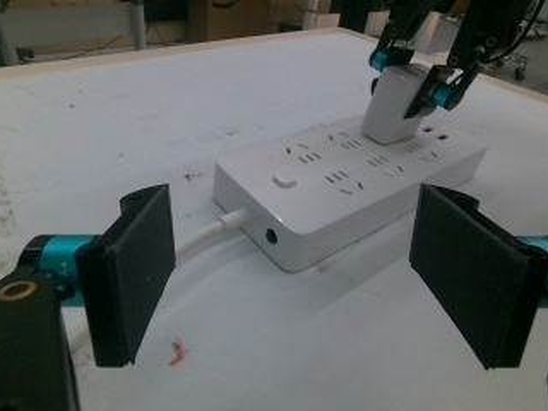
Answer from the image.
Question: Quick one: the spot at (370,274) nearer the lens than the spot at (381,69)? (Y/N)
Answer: Y.

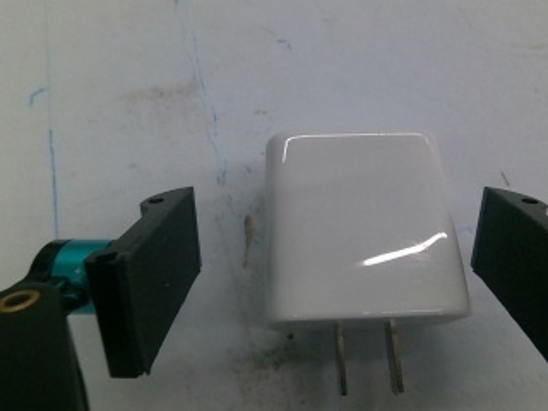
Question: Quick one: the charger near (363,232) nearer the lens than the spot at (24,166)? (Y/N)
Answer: Y.

